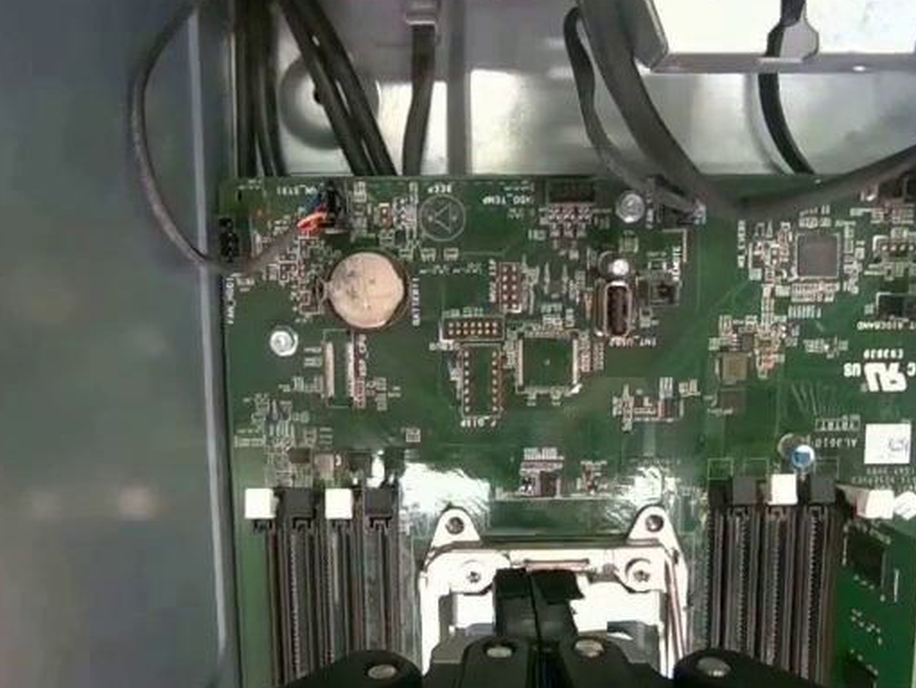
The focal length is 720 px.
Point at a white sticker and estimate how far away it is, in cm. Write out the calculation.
Position in the image: (884, 441)
Edges: (864, 443), (909, 443)
Apparent size = 909 - 864 = 45 px
True size ≈ 1.3 cm
Depth = focal length × true size / apparent size = 720 × 1.3 / 45 = 20.8 cm
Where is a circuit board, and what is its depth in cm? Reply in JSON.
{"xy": [546, 354], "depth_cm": 19.6}
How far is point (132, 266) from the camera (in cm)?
14.9
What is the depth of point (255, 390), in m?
0.20
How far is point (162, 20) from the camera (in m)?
0.16
